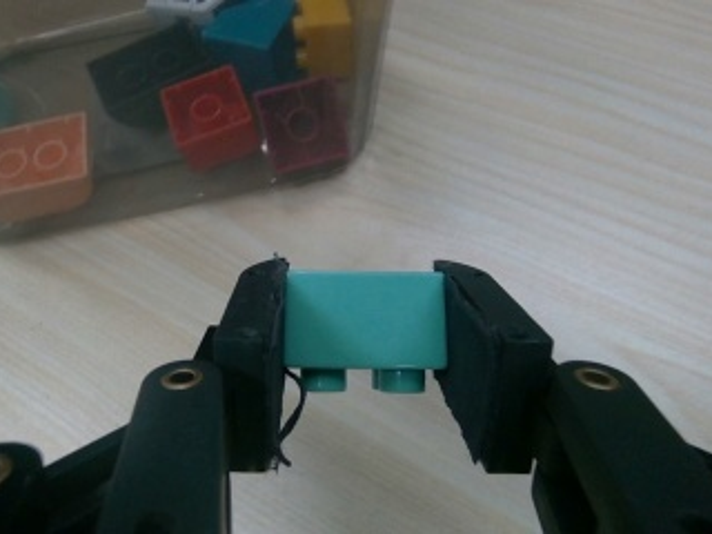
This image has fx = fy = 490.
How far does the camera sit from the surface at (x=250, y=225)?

20.0 cm

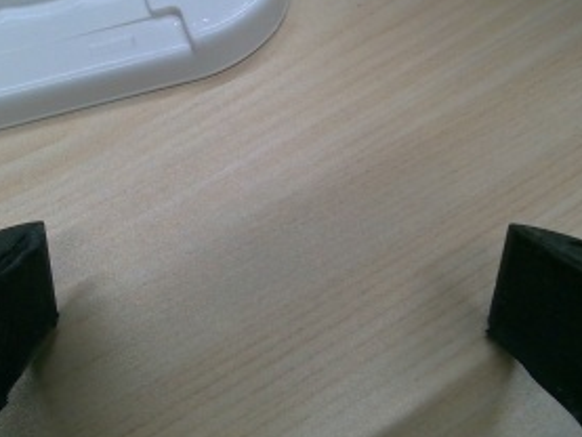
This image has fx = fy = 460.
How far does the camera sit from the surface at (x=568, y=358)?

7.5 cm

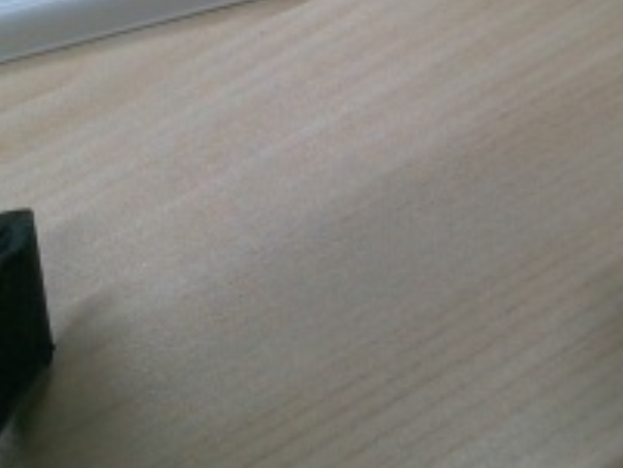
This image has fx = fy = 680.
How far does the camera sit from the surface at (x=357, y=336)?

10.2 cm

